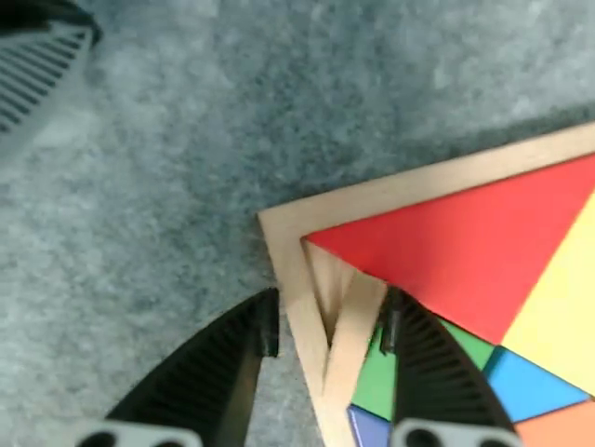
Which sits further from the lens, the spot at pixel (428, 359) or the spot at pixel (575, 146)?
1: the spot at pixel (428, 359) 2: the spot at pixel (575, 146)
2
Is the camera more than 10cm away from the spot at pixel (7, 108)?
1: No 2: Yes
1
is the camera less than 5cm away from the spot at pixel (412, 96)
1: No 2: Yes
1
